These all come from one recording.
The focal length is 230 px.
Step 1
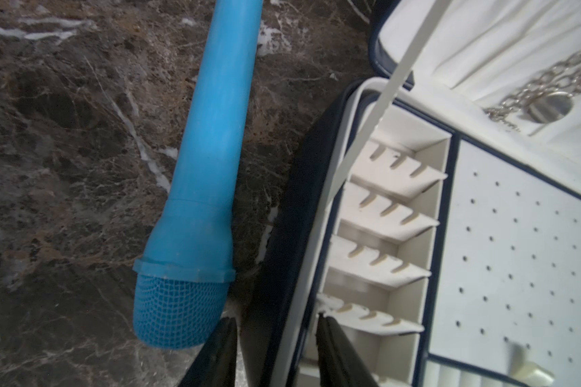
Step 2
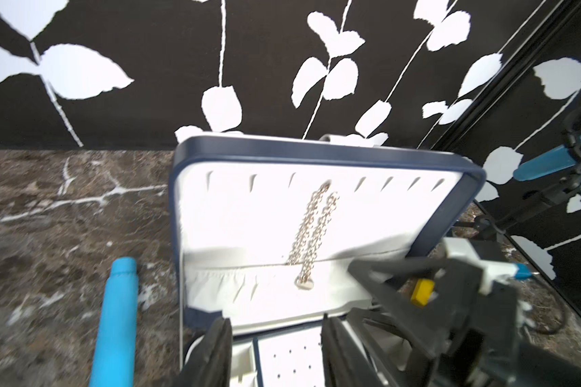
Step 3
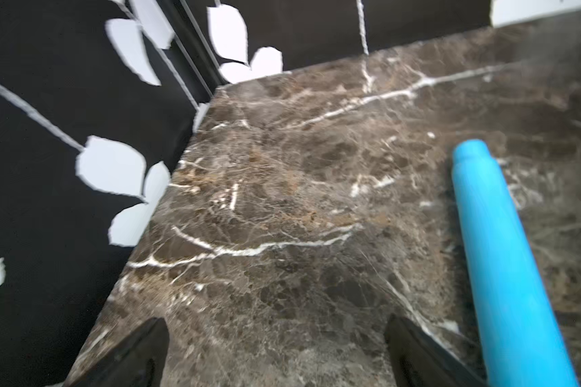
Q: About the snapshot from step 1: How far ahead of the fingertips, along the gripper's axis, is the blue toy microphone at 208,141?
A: About 6.1 cm.
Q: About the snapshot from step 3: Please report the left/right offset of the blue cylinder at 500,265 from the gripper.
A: Just about 13.6 cm right.
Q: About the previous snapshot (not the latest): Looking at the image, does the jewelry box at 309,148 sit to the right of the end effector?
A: yep
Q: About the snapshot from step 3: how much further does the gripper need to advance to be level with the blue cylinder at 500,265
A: 4.4 cm more.
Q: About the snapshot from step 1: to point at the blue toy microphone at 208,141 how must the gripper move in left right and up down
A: Shift it 3.6 cm left and 5.8 cm up.
